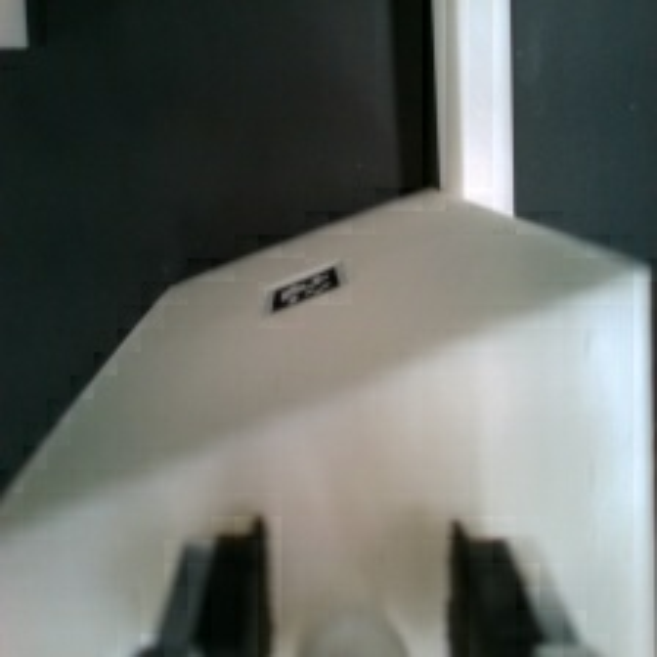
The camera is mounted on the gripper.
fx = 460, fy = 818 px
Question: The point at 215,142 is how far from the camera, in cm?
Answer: 20.0cm

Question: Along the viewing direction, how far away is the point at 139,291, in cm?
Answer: 20.8cm

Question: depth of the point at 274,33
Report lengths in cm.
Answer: 19.5cm

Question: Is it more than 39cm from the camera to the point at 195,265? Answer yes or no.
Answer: no

